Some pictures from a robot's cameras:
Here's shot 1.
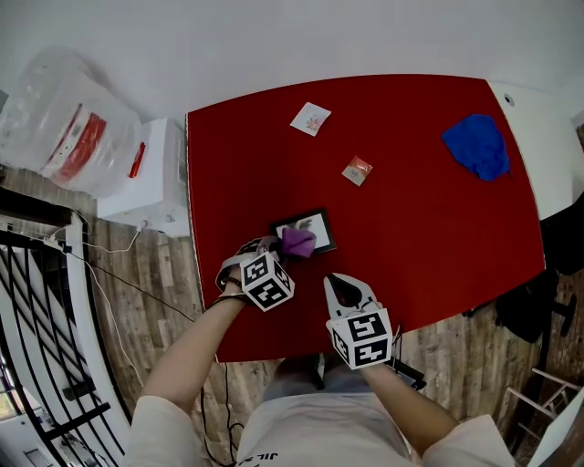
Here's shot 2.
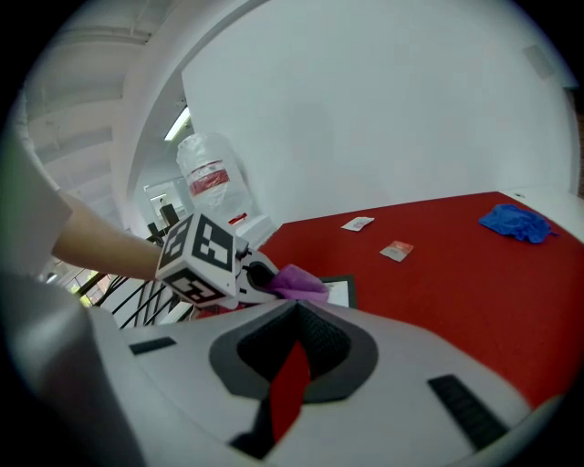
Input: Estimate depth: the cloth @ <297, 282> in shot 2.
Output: 0.220 metres
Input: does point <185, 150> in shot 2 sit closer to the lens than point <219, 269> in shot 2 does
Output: no
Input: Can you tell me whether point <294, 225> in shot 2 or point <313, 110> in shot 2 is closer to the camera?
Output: point <313, 110> in shot 2
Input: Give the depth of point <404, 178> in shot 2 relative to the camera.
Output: 0.468 metres
